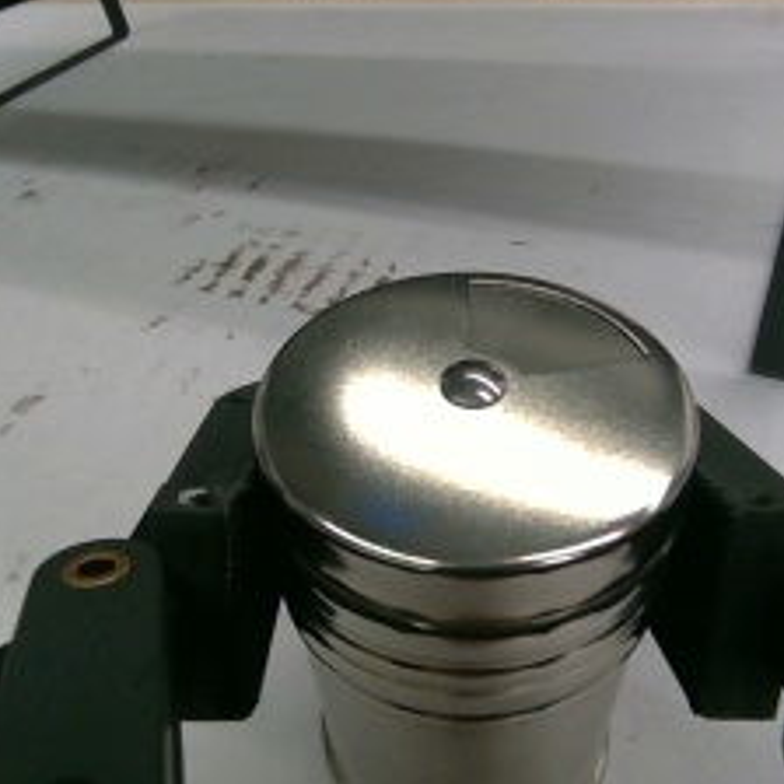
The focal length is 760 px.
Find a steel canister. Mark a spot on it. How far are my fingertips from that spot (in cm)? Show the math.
Where the fingertips would meet: pixel (437, 438), depth: about 11.2 cm
Steel canister: pixel (477, 414), depth: about 7.0 cm
Ahead = object depth - fingertip depth = 7.0 - 11.2 = -4.2 cm
Right of the fingertips: about 0.0 cm
Down from the fingertips: about -0.5 cm
Distance = sqrt(ahead^2 + right^2 + down^2) = sqrt((-4.2)^2 + 0.0^2 + (-0.5)^2) = 4.2 cm
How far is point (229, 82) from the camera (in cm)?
38.3
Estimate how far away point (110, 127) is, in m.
0.361
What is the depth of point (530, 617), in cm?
6.2
